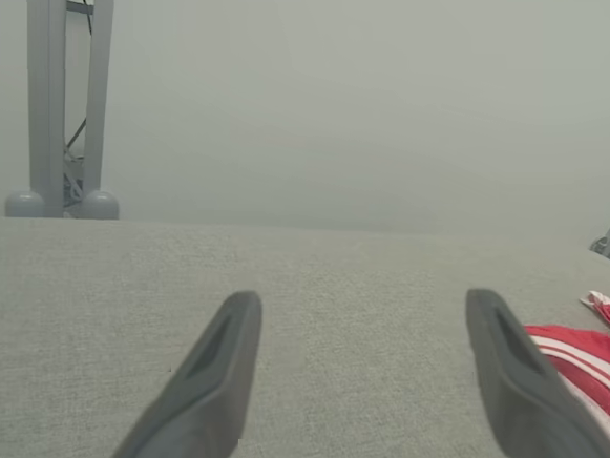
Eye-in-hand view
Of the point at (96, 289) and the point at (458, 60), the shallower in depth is the point at (96, 289).
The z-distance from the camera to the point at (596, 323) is 39.3 cm.
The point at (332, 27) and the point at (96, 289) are 43.2 cm apart.
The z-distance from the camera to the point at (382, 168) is 73.8 cm.
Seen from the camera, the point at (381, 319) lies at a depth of 32.6 cm.
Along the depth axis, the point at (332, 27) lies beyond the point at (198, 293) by 29.4 cm.
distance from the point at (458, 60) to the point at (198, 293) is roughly 51.6 cm
